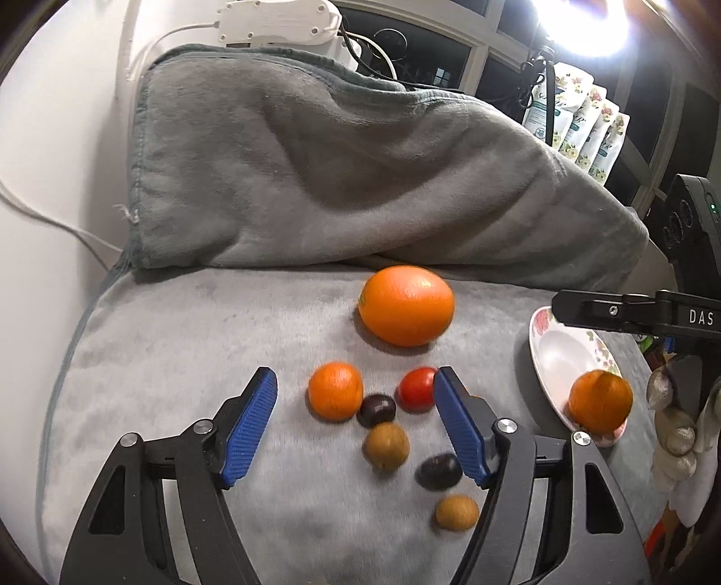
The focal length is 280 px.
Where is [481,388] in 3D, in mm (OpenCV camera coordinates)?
(108, 77, 211)

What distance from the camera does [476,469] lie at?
0.06m

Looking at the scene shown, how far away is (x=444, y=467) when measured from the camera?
0.14 m

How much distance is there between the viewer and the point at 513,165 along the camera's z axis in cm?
22.7

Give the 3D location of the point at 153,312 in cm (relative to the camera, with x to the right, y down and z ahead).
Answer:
(-16.8, 1.1, 18.6)

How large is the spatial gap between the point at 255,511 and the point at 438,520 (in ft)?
0.35

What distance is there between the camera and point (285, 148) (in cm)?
20.9

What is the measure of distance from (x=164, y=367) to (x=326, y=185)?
200 millimetres

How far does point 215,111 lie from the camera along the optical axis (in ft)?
0.55

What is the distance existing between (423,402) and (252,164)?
232mm

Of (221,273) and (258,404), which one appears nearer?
(258,404)

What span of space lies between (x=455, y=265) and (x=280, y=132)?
244 millimetres

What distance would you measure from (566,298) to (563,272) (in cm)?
32.0

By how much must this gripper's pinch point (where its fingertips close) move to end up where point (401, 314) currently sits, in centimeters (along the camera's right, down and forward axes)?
(3.3, -2.4, 6.4)

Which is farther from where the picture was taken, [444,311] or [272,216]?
[272,216]

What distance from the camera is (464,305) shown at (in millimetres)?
285

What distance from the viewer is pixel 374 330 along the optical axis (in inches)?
8.26

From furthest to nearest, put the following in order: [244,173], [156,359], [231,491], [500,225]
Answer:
[500,225]
[244,173]
[156,359]
[231,491]

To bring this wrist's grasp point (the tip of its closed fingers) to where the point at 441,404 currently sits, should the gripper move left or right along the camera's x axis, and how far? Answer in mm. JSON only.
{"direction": "right", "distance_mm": 35}

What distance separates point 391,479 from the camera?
14.7cm

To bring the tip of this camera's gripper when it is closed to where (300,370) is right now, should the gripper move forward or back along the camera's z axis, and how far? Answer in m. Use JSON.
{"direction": "forward", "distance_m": 0.060}

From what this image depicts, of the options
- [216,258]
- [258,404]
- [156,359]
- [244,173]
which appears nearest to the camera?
[258,404]

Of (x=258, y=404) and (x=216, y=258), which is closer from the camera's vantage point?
(x=258, y=404)

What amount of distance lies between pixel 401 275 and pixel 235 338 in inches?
5.25

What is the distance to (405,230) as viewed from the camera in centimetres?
25.0

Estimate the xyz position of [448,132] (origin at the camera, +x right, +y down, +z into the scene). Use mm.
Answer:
(83, -149, 204)

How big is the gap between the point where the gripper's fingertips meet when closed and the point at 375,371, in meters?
0.08
